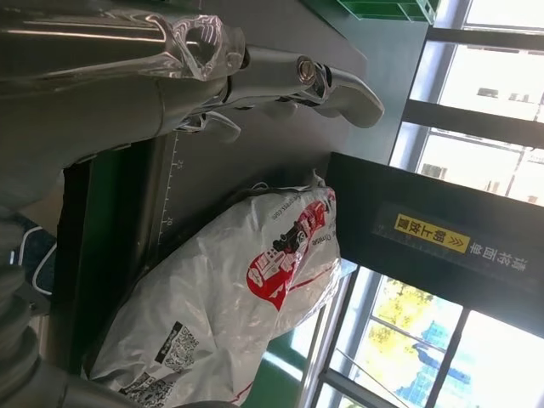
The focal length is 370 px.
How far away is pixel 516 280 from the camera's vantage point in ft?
1.37

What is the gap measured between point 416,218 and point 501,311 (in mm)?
148

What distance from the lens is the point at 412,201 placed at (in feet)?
1.58

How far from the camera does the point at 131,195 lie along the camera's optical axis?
0.29 metres

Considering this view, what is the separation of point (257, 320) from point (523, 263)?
0.32 m

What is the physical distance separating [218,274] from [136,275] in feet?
0.21

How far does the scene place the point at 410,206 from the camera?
48.2 centimetres

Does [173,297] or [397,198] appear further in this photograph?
[397,198]

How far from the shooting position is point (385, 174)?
1.645 ft

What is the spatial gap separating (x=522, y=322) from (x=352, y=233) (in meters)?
0.23

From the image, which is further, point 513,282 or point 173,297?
point 513,282

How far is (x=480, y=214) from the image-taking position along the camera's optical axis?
43.9 cm

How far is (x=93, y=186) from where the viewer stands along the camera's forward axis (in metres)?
0.27

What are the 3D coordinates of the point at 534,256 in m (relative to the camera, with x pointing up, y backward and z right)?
(-0.060, -0.409, 0.302)

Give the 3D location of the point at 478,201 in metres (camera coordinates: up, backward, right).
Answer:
(0.004, -0.440, 0.253)

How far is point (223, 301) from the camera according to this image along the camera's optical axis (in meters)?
0.30

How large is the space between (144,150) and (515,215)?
1.347 ft

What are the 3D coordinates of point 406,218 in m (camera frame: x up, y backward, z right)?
(-0.019, -0.485, 0.180)

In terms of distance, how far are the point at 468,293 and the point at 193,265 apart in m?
0.35

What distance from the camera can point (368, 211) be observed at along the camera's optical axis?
51.3cm
